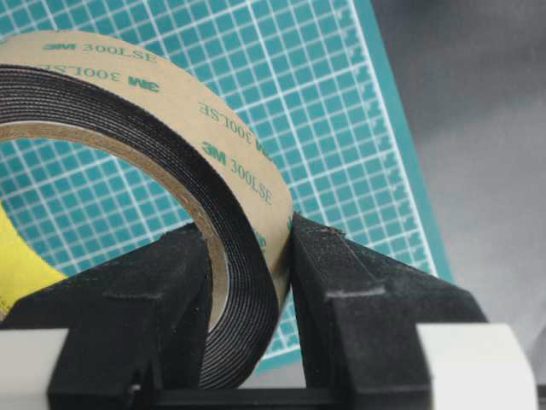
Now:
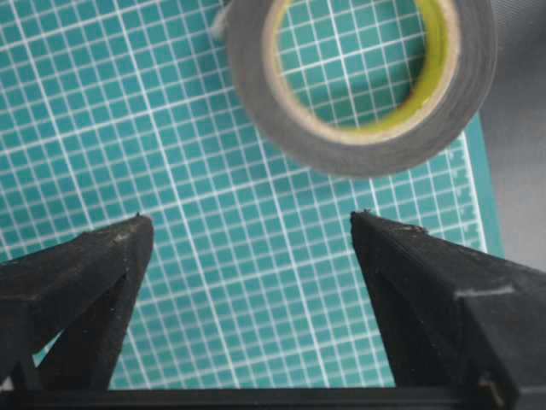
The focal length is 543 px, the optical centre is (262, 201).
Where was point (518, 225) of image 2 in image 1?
[435, 150]
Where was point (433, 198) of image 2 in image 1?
[350, 131]
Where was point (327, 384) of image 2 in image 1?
hidden
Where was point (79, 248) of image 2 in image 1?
on the gripper
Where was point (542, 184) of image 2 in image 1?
[453, 108]
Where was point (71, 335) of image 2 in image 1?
on the gripper
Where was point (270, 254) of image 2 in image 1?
hidden
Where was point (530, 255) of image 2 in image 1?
[450, 178]
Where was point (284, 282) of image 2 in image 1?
hidden
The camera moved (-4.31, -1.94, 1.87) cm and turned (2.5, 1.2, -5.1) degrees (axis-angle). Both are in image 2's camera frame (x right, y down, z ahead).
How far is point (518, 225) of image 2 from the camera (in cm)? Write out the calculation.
In image 1: (435, 150)
Lens distortion: small
Without the rotation = (435, 150) rotated by (-2.5, -1.2, 5.1) degrees = (425, 189)
Disparity in x = 425 − 518 = -93 px
Pixels from centre = 425 − 262 = 163 px
Depth = (focal length × move right − pixels from centre × move ahead) ÷ disparity = (543 × (-4.31) − 163 × 1.87) ÷ (-93) = (-2340.33 − 304.81) ÷ (-93) = -2645.14 ÷ (-93) = 28.4 cm
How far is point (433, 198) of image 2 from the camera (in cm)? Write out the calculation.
In image 1: (350, 131)
Lens distortion: small
Without the rotation = (350, 131) rotated by (-2.5, -1.2, 5.1) degrees = (343, 163)
Disparity in x = 343 − 433 = -90 px
Pixels from centre = 343 − 262 = 81 px
Depth = (focal length × move right − pixels from centre × move ahead) ÷ disparity = (543 × (-4.31) − 81 × 1.87) ÷ (-90) = (-2340.33 − 151.47) ÷ (-90) = -2491.8 ÷ (-90) = 27.7 cm
